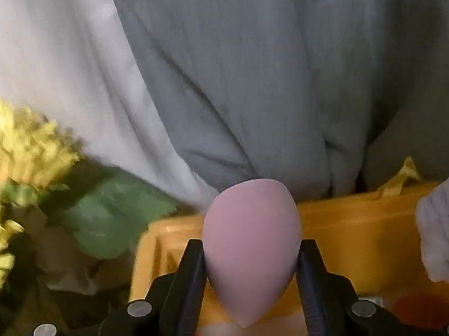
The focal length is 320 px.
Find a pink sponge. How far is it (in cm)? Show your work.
Position in the image: (251, 256)
Opposite edges: (205, 261), (300, 245)
Size in the image = √((300 - 205)² + (261 - 245)²) = 96 px
Actual size ≈ 3.4 cm
Distance = focal length × actual size / size in the image = 320 × 3.4 / 96 = 11.3 cm
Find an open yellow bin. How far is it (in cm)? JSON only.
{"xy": [365, 225], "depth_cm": 26.3}
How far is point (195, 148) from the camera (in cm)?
35.0
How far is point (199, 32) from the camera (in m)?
0.219
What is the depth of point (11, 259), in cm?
11.6
